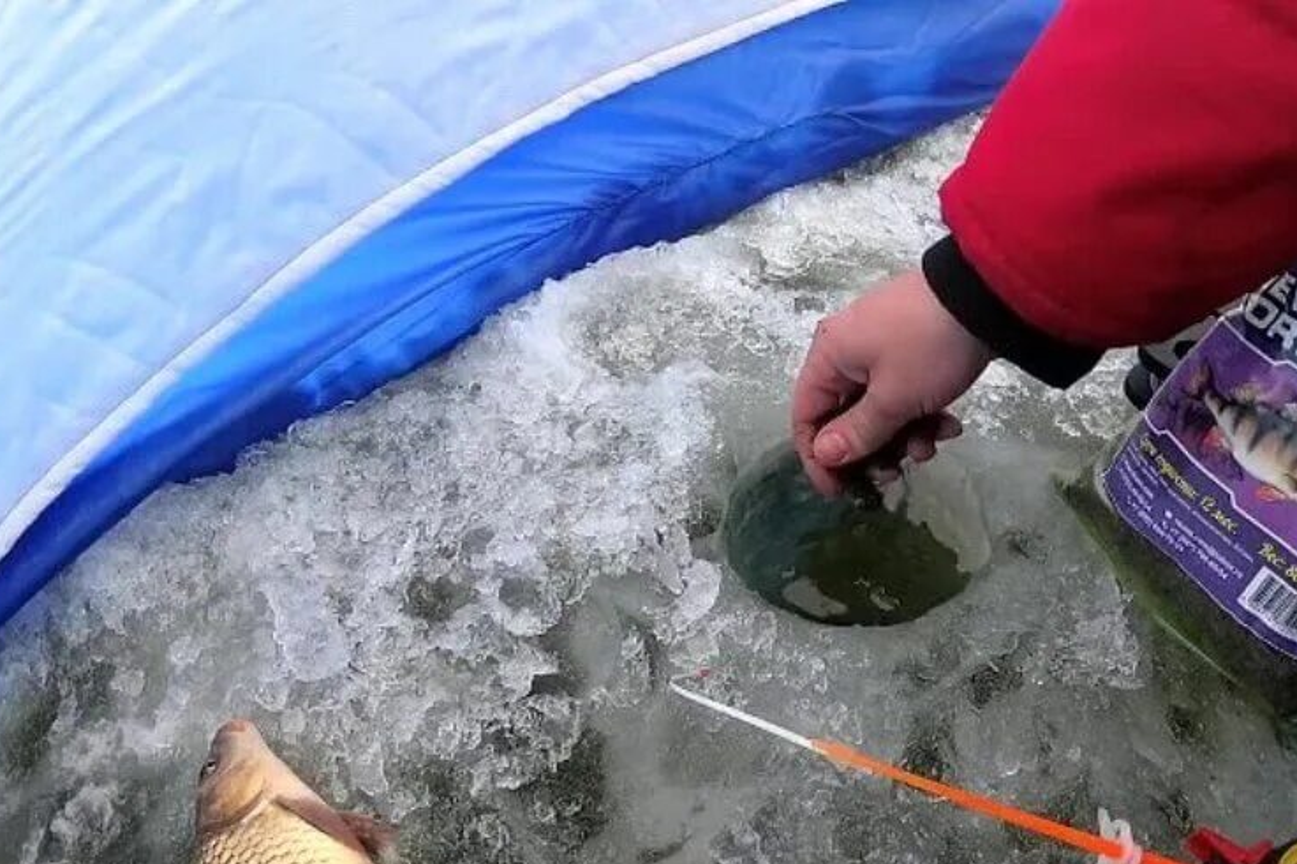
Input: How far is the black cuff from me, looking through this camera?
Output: around 0.901 m
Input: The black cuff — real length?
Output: around 0.089 m
